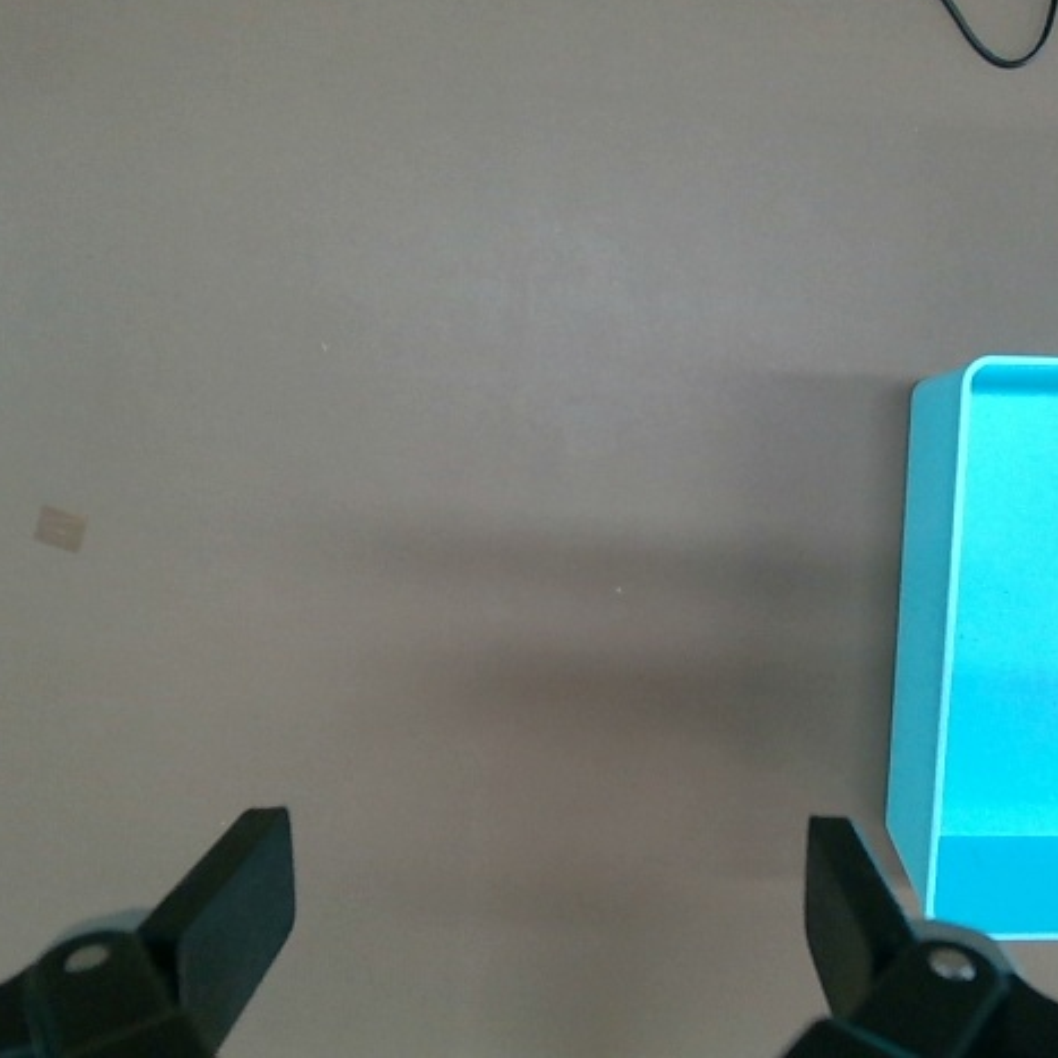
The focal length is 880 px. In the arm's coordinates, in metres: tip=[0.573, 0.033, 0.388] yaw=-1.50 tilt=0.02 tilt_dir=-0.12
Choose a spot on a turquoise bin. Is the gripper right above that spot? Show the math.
Turquoise bin: pixel (916, 630)
Spot straight below the gripper: (590, 550)
Gap right in the picture ≈ 0.193 m
Gap up in the picture ≈ -0.045 m
Picture right, in the arm's axes = (cos(yaw), sin(yaw)) = (cos(-1.50), sin(-1.50)) = (0.071, -0.997)
Picture up, in the arm's axes = (-sin(yaw), cos(yaw)) = (0.997, 0.071)
Move = gap right * picture right + gap up * picture up = 0.193 * (0.071, -0.997) + (-0.045) * (0.997, 0.071) = (-0.031, -0.196) m
Target = tip + move = (0.573, 0.033) + (-0.031, -0.196) = (0.542, -0.163) m
Distance to move = sqrt((-0.031)^2 + (-0.196)^2) = 0.198 m
Lined up (within 0.02 m)? 0.198 >= 0.02, so no
